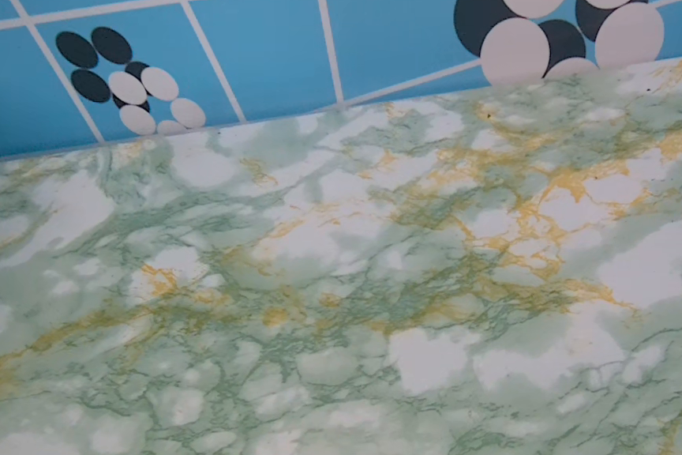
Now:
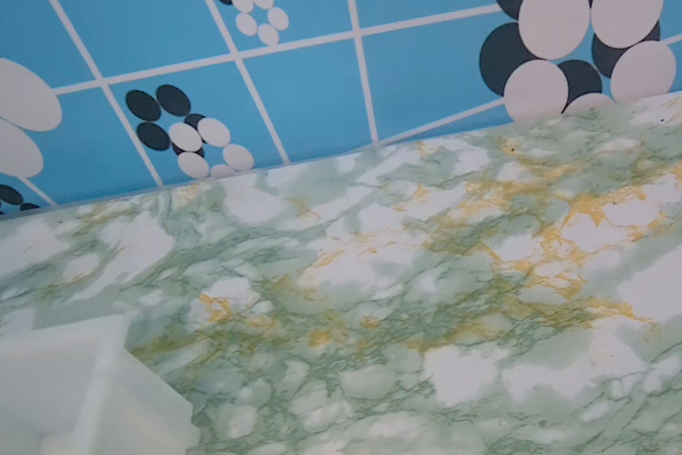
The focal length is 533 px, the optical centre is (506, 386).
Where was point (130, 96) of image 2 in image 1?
[61, 38]
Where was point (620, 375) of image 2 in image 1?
[598, 364]
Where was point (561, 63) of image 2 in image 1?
[543, 23]
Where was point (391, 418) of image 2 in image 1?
[352, 406]
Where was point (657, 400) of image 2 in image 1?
[636, 391]
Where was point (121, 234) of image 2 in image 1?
[55, 194]
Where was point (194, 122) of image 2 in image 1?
[137, 72]
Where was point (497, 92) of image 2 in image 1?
[473, 51]
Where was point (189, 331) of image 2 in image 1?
[130, 305]
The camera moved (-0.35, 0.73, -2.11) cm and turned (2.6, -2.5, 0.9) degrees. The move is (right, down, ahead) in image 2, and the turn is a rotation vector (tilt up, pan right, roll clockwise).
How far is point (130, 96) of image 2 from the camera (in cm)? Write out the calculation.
In image 1: (61, 38)
Lens distortion: small, but non-square pixels can throw off triangulation
Depth by eye ≈ 42.3 cm
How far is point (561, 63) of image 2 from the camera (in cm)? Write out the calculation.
In image 1: (543, 23)
Lens distortion: small, but non-square pixels can throw off triangulation
Depth by eye ≈ 43.4 cm
